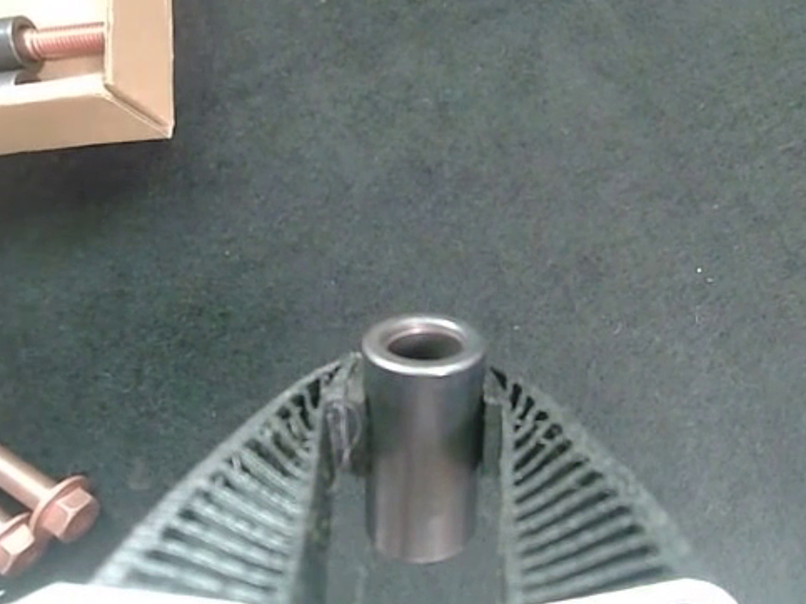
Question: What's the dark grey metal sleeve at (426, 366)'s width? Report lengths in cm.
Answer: About 1.9 cm.

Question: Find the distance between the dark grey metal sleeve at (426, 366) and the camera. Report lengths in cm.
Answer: The camera is 11.8 cm from the dark grey metal sleeve at (426, 366).

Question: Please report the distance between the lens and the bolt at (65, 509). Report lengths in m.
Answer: About 0.228 m from the camera.

